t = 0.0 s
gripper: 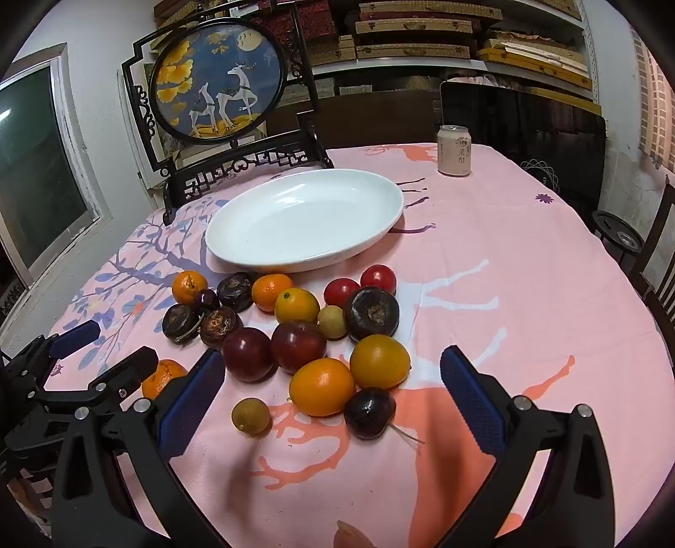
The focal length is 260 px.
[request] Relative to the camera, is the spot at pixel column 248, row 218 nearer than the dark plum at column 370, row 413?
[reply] no
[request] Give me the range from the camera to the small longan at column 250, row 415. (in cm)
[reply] 13.7 centimetres
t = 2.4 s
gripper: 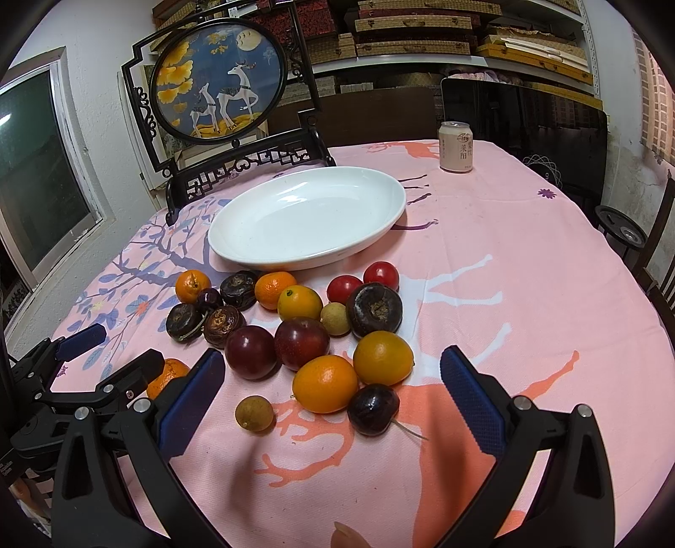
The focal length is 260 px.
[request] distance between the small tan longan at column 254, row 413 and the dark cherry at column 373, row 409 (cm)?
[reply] 7.3 centimetres
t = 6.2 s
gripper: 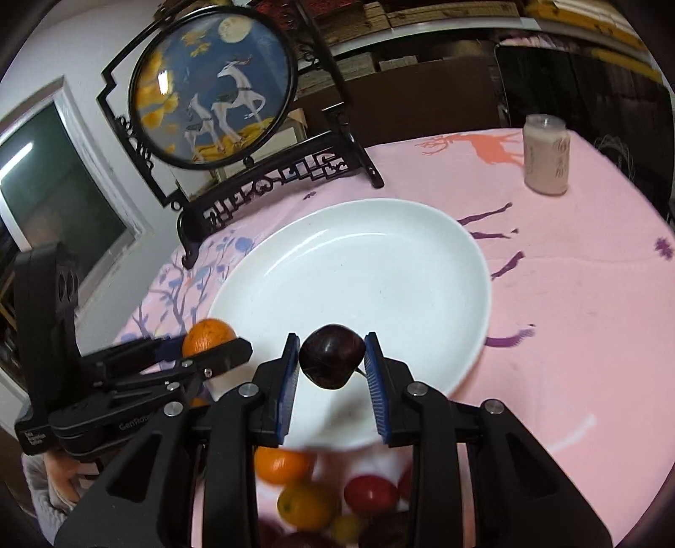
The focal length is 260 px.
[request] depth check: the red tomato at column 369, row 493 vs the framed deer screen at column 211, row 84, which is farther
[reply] the framed deer screen
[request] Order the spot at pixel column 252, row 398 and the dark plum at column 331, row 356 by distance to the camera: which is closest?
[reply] the spot at pixel column 252, row 398
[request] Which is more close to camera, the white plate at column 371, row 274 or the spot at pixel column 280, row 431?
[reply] the spot at pixel column 280, row 431
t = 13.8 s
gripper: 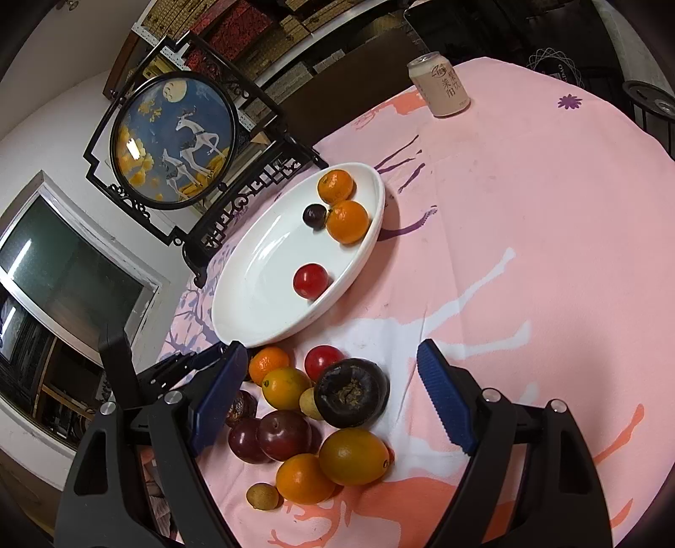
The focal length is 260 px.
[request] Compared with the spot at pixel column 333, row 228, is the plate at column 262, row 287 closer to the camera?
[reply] no
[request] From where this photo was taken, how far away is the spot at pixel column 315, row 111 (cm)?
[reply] 101.1 centimetres
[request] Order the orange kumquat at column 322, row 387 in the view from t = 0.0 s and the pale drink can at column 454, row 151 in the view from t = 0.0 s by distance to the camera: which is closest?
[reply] the orange kumquat
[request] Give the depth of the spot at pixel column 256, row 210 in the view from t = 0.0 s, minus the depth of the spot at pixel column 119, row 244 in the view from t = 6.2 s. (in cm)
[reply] -62.9 centimetres
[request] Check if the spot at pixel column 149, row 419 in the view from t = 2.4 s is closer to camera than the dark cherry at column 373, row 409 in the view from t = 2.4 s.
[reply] yes
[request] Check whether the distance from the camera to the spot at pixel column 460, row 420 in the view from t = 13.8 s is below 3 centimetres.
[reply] no
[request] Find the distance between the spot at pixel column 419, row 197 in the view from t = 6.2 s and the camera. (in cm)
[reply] 31.7 centimetres
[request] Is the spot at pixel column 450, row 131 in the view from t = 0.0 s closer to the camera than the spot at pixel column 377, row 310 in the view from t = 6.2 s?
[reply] no
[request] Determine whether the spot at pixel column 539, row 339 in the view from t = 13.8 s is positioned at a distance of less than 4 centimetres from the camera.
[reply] no
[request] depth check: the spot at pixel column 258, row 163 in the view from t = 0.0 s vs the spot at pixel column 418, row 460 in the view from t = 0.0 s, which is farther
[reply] the spot at pixel column 258, row 163 in the view from t = 0.0 s
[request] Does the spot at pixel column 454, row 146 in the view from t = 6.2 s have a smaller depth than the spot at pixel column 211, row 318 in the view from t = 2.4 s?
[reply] no
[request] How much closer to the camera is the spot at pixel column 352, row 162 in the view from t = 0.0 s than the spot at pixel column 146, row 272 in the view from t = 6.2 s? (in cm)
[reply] 54.3 centimetres
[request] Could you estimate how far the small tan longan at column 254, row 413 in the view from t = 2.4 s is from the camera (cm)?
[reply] 13.8 centimetres
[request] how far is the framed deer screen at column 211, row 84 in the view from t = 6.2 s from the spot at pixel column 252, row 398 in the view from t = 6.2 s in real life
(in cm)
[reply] 45.3 centimetres
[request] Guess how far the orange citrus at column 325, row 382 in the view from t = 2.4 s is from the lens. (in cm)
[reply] 14.0 centimetres
